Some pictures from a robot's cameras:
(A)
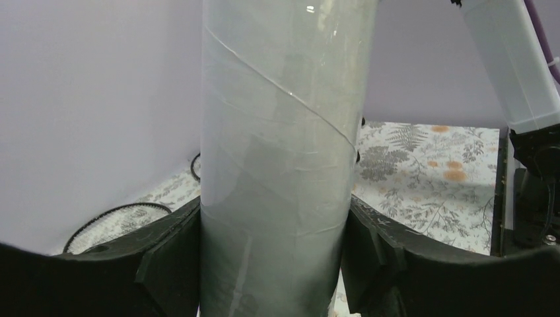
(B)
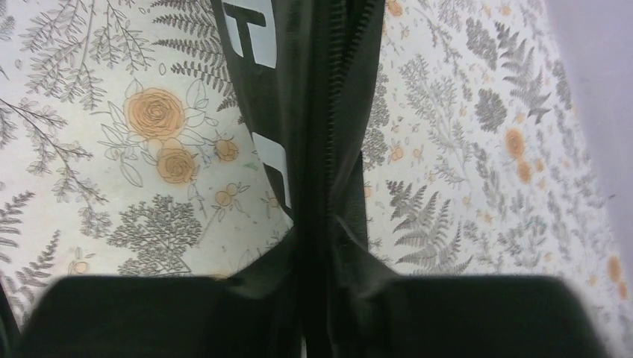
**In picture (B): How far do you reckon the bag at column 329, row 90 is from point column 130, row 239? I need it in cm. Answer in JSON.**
{"result_cm": 20.1}

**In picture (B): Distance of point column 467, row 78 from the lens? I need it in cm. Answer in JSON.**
{"result_cm": 40.0}

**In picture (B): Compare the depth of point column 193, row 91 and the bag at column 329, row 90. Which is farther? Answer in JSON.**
{"result": "point column 193, row 91"}

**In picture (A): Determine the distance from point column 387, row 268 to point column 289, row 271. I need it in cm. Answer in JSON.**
{"result_cm": 3.2}

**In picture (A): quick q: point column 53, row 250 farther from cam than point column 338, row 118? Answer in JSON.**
{"result": true}

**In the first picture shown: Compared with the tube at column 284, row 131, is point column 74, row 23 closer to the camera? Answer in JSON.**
{"result": false}

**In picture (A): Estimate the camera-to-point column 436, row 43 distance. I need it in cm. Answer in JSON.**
{"result_cm": 67.7}

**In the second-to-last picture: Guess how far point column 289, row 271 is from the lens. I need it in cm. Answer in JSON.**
{"result_cm": 9.5}

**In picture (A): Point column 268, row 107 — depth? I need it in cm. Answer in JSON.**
{"result_cm": 8.1}

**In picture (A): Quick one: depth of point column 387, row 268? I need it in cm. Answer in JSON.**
{"result_cm": 7.9}

